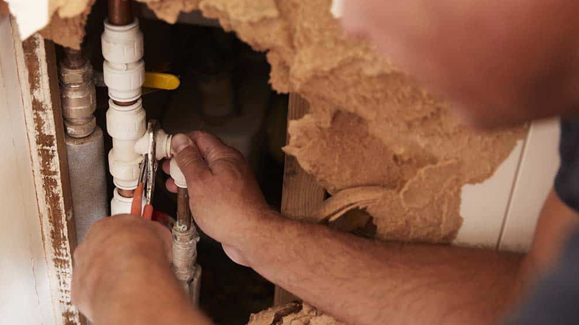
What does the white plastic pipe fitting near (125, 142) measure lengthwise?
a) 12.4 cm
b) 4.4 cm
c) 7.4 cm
c
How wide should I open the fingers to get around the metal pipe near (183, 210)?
1.2 cm
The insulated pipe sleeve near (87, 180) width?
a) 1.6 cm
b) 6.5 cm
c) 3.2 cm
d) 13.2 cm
c
